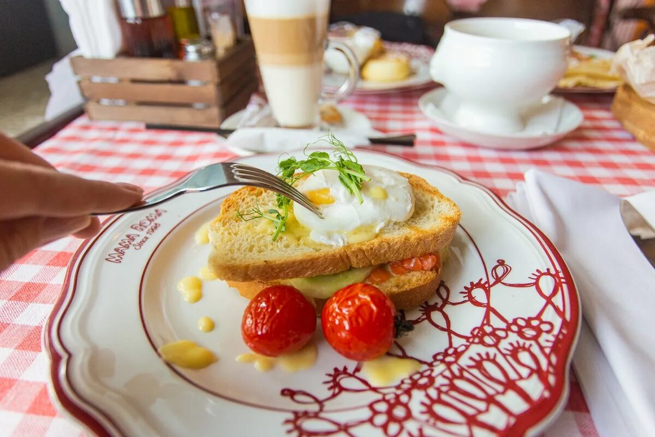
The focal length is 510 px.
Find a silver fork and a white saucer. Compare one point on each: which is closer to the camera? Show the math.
Silver fork: pixel (225, 180), depth ≈ 25.3 cm
White saucer: pixel (515, 141), depth ≈ 43.4 cm
Comparison: 25.3 < 43.4
Closer: silver fork
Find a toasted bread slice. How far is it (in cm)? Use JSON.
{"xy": [315, 257], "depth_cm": 28.1}
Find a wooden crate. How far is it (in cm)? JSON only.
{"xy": [169, 88], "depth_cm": 48.3}
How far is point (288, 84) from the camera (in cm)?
47.6
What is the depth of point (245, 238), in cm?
29.8
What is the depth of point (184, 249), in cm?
32.0
